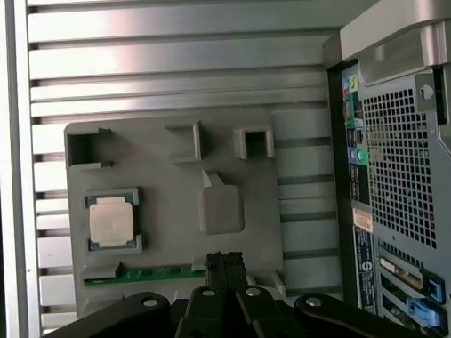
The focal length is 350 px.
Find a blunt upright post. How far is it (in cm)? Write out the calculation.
Pixel: (221, 209)
Edge pixels: (199, 202), (242, 202)
Span in the image = 242 - 199 = 43 px
Physical span ≈ 2.8 cm
Distance from the camera = focal length · physical span / span in the image = 350 · 2.8 / 43 = 22.8 cm
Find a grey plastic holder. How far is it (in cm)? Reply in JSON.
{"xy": [178, 169], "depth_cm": 36.8}
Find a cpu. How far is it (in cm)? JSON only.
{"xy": [113, 222], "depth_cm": 34.9}
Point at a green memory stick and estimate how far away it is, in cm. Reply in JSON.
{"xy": [155, 272], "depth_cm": 35.0}
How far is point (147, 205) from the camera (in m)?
0.366
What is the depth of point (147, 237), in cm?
36.4
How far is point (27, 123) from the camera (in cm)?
37.3
